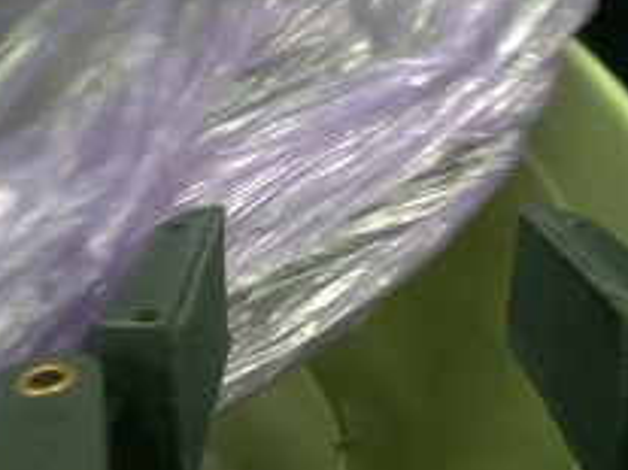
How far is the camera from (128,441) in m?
0.072

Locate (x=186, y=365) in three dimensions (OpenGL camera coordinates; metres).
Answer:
(-0.014, -0.015, -0.074)

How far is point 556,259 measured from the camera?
0.089 metres

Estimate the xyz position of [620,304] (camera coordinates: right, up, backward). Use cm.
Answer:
(3.4, -0.8, -7.4)

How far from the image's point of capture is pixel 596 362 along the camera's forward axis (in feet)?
0.261

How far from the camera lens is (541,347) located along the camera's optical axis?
0.309 feet

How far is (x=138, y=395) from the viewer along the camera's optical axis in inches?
2.80

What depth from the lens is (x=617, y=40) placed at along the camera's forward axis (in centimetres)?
173.5

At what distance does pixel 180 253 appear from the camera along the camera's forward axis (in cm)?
8.6

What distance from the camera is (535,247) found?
0.313 ft

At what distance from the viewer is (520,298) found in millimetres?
103

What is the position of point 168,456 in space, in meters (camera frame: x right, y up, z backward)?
(-0.016, -0.024, -0.073)
